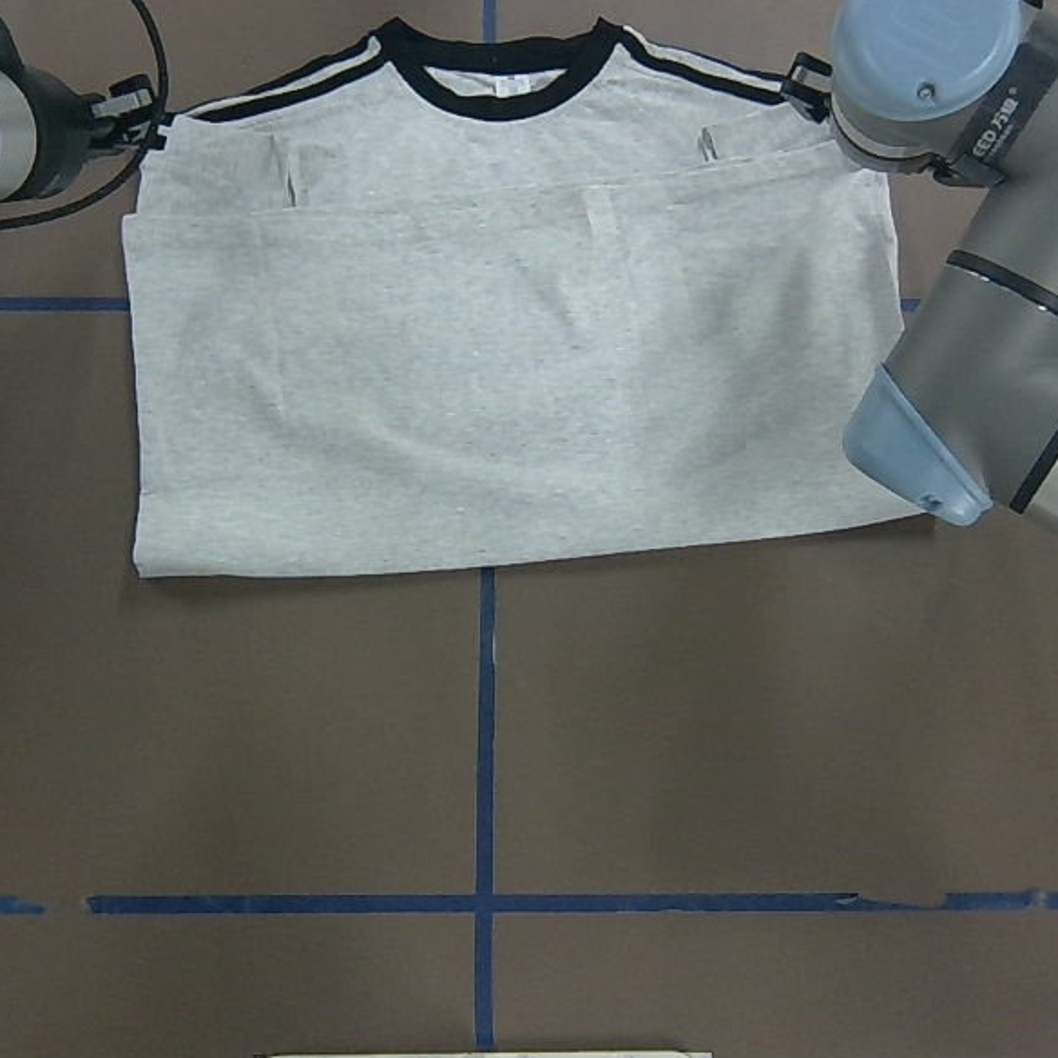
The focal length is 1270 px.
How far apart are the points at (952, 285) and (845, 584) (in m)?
0.29
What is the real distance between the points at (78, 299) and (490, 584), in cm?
35.8
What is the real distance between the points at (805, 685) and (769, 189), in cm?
36.1
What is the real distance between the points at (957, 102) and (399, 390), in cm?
43.1
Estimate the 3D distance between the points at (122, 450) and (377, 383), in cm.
17.8
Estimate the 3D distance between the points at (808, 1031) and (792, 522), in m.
0.31
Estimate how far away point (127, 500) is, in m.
0.84
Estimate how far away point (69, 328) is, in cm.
89.2
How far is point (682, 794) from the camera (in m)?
0.78
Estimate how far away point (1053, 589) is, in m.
0.83
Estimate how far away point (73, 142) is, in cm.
70.1
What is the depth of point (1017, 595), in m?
0.83
